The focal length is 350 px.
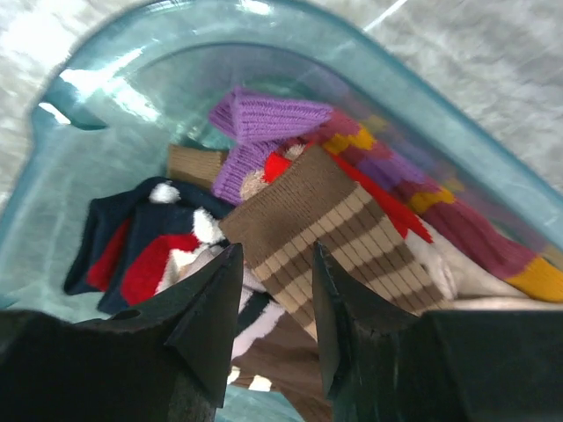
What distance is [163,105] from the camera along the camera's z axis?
191 millimetres

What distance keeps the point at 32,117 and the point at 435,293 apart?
17.9cm

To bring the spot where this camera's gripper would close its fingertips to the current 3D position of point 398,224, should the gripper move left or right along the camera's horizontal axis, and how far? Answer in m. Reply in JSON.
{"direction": "right", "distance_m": 0.059}

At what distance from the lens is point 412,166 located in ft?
0.53

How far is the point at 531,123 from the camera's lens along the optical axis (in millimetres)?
189

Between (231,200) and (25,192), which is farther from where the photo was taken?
(231,200)

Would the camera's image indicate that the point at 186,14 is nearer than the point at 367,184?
Yes

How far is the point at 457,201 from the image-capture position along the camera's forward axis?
0.553 ft

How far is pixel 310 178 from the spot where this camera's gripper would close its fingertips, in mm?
39

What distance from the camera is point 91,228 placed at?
6.50 inches

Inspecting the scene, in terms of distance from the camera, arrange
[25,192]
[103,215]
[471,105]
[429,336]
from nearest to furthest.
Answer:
[429,336]
[25,192]
[103,215]
[471,105]

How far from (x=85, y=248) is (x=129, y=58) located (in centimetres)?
10.8

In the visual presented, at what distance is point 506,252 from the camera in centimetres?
16.7

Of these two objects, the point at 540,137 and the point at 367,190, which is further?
the point at 540,137

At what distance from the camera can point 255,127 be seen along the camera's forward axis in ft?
0.50

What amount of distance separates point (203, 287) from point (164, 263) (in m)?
0.11

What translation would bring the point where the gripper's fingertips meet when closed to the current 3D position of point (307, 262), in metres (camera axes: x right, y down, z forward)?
(0.015, 0.008, 0.023)

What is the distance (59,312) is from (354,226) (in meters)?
0.22

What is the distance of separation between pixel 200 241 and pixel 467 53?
0.566ft

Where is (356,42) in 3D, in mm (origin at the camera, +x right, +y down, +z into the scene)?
(21, -50, 103)

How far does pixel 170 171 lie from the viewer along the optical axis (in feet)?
0.61

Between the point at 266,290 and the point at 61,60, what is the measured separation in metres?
0.17

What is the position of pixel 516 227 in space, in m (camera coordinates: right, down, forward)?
(0.105, 0.008, 0.157)

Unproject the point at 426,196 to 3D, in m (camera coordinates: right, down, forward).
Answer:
(0.071, -0.007, 0.177)

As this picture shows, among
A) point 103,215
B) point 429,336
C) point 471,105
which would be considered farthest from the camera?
point 471,105

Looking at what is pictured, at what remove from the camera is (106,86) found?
0.359 ft

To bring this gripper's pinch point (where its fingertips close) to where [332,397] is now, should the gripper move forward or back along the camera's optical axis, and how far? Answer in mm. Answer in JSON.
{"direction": "back", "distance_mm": 69}
